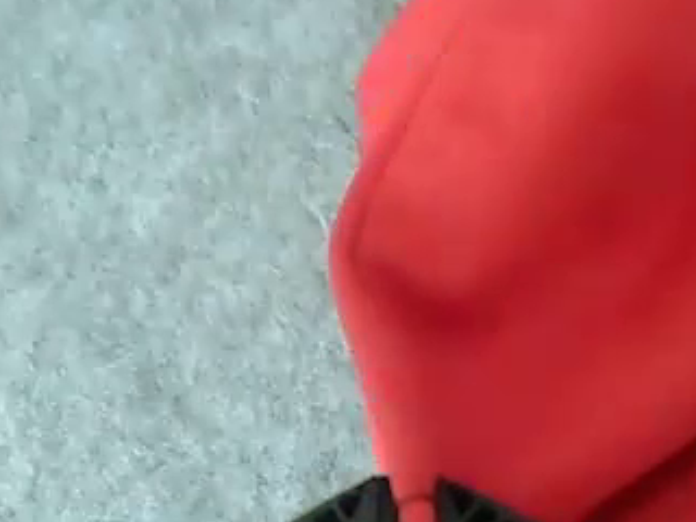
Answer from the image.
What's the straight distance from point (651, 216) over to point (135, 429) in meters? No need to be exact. 0.20 m
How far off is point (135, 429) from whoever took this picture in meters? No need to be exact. 0.31 m
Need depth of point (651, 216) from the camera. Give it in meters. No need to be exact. 0.15 m
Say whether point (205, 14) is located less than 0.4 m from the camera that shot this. Yes
